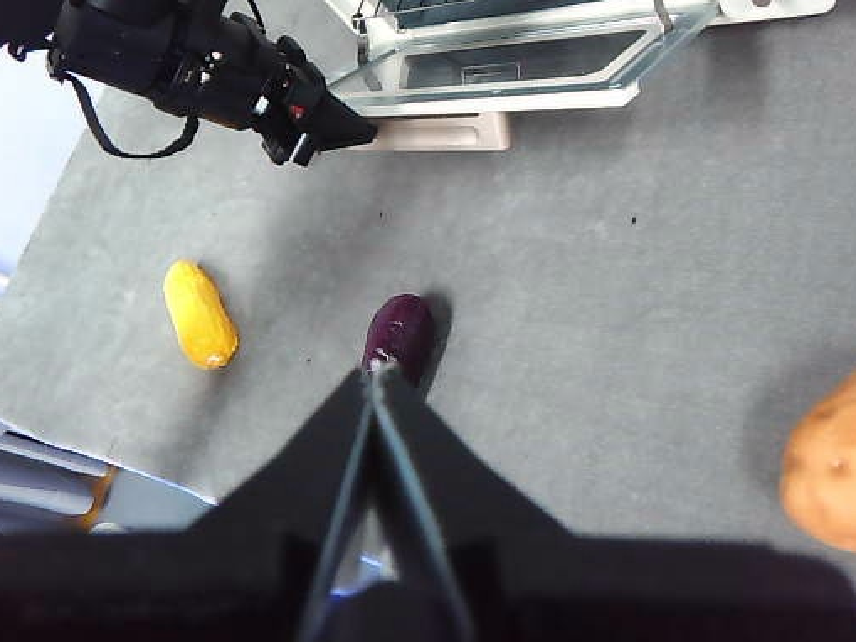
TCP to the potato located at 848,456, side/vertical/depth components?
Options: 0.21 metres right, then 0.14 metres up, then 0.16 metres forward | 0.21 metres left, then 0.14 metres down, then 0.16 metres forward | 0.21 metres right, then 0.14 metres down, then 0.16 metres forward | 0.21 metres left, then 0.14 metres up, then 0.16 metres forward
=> 0.21 metres right, then 0.14 metres down, then 0.16 metres forward
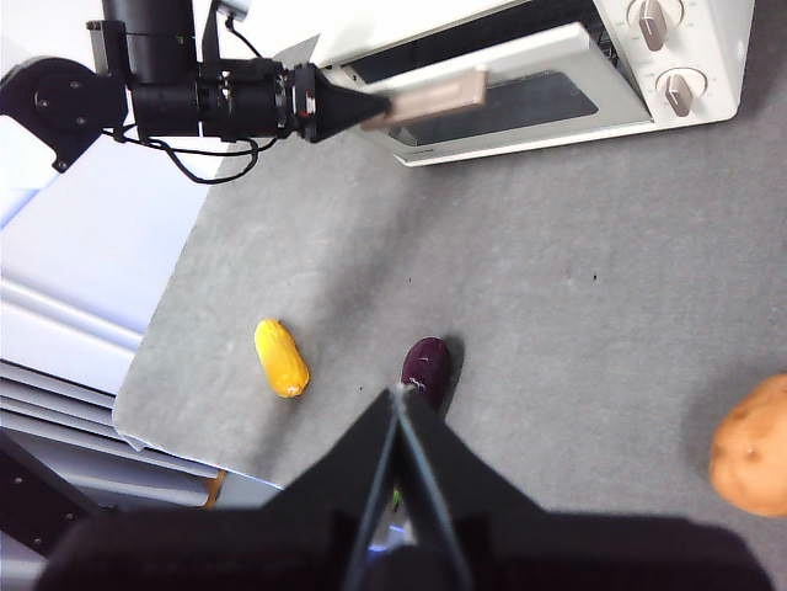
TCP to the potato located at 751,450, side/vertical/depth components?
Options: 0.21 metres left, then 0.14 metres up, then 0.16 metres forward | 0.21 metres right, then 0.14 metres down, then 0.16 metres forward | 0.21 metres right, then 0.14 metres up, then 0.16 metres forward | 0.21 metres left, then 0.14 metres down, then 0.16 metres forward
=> 0.21 metres right, then 0.14 metres down, then 0.16 metres forward
